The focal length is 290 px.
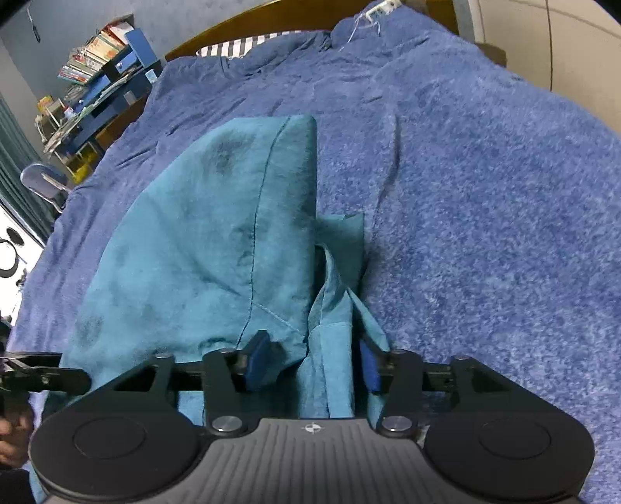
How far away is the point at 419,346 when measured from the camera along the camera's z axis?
0.191 meters

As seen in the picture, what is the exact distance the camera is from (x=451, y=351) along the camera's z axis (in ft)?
0.578

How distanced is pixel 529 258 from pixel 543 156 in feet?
0.492

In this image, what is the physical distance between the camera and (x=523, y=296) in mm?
173

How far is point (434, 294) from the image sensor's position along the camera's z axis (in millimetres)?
210

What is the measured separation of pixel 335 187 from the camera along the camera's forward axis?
317mm

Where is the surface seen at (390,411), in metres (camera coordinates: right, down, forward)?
(0.019, 0.035, 0.062)

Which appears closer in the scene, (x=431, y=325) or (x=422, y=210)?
(x=431, y=325)

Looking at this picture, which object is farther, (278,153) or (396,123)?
(396,123)

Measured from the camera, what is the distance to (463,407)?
6.0 cm

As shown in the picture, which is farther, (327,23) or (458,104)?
(327,23)

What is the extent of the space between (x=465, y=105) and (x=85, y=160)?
3.216 meters

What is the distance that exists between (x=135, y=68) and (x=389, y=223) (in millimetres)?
2192

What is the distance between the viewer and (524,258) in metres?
0.188

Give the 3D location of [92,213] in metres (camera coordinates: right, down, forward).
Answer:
(-0.735, -0.174, 0.735)

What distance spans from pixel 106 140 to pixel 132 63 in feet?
2.681

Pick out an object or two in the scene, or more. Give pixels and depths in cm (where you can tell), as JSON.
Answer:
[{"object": "cluttered blue shelf", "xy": [104, 65]}, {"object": "fuzzy blue blanket", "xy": [484, 202], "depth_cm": 23.8}, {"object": "wooden headboard", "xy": [248, 28], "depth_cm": 134.0}]

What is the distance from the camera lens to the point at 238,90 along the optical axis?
1.080 m
